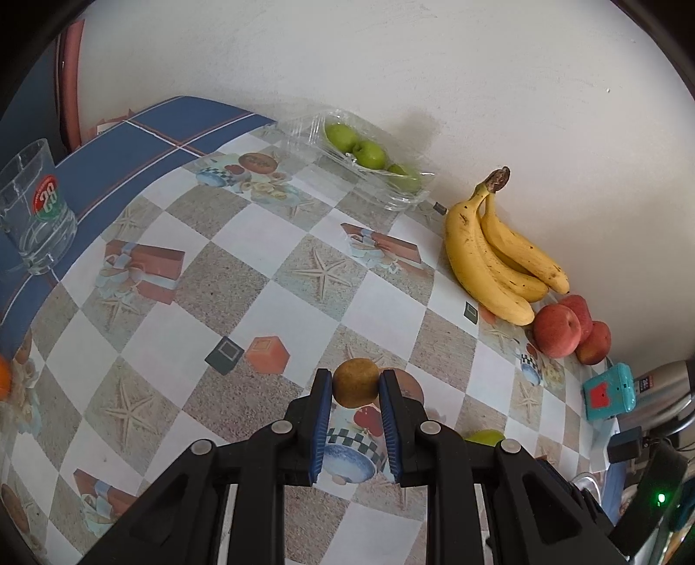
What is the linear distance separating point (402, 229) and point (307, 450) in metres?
0.280

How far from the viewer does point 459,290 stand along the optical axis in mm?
286

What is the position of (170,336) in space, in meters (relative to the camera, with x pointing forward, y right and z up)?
(0.162, -0.133, -0.022)

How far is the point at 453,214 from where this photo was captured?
0.880ft

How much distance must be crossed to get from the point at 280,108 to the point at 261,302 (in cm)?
34.6

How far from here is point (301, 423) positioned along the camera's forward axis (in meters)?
0.079

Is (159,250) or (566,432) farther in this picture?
(566,432)

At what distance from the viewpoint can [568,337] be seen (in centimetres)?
25.6

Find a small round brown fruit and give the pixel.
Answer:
(355,383)

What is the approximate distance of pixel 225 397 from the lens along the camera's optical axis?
0.525 feet

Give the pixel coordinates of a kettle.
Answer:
(665, 387)

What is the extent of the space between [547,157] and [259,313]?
1.296 ft

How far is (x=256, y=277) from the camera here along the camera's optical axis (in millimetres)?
207

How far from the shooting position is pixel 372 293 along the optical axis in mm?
239

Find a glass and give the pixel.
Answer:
[37,209]

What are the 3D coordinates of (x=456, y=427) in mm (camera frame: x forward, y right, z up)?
(206, 92, -108)

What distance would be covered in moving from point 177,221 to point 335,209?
167 millimetres

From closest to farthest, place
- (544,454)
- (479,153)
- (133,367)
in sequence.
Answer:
(133,367), (544,454), (479,153)

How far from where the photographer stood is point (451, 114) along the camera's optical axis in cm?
26.8

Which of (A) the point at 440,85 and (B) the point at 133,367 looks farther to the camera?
(A) the point at 440,85
